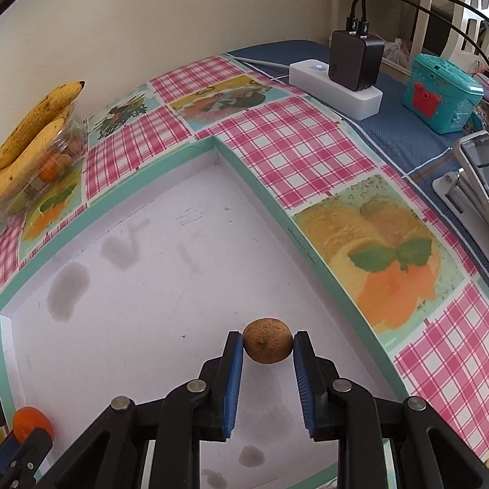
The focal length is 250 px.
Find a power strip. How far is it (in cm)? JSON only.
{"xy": [335, 90], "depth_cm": 20.6}
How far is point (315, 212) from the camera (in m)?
0.175
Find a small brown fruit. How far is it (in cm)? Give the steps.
Pixel: (267, 340)
Opposite edges: (265, 318), (271, 364)
Size in the image = √((271 − 265)² + (364 − 318)²) = 46 px
Real size ≈ 2.4 cm
Depth = focal length × real size / size in the image = 250 × 2.4 / 46 = 13.0 cm
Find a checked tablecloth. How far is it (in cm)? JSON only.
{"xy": [299, 137], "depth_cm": 20.0}
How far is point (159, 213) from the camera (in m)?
0.181
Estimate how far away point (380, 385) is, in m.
0.125
